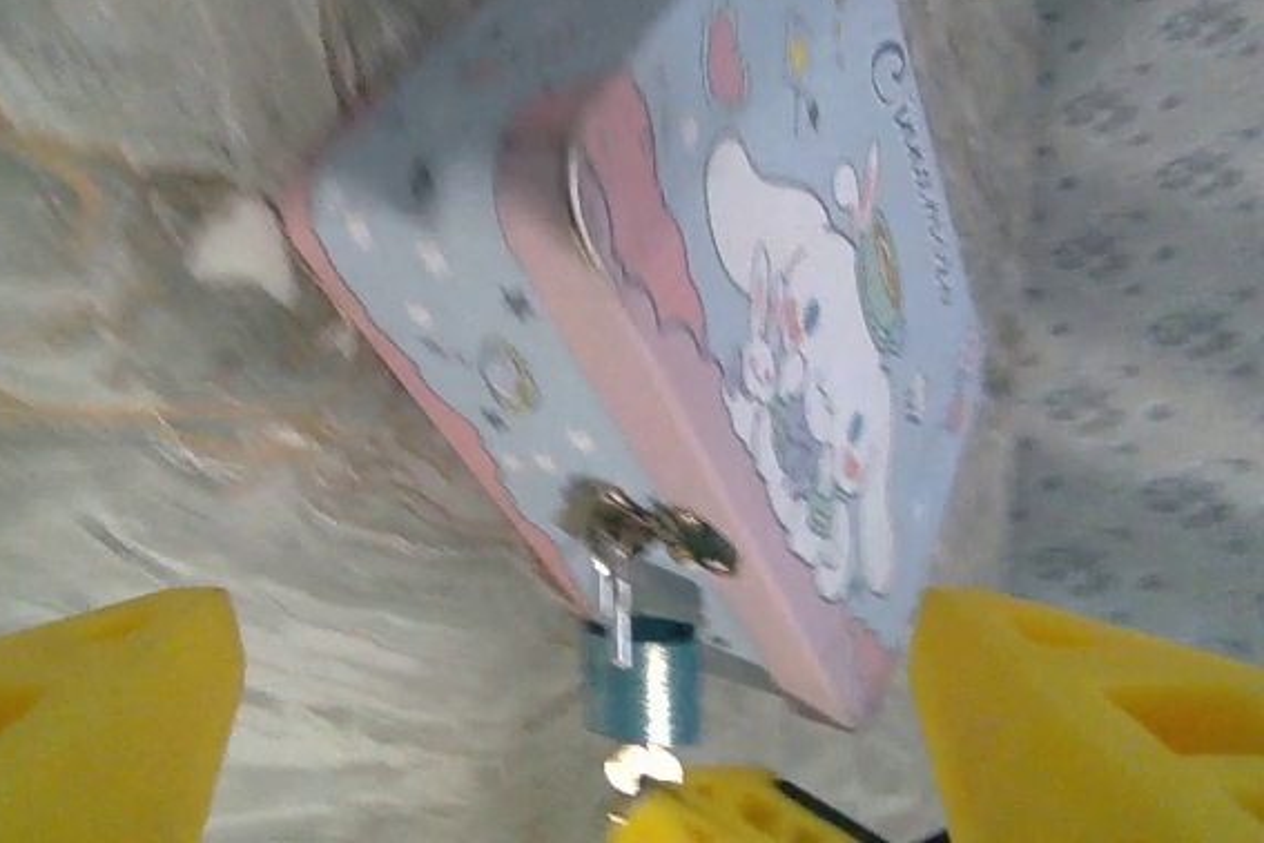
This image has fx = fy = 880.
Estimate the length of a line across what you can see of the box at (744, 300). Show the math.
Real span ≈ 14.0 cm
Endpoints: (498, 499), (930, 151)
Span in the image = √((930 − 498)² + (499 − 151)²) = 555 px
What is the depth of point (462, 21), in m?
0.20
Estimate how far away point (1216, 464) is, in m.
0.58
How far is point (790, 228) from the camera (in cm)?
16.8
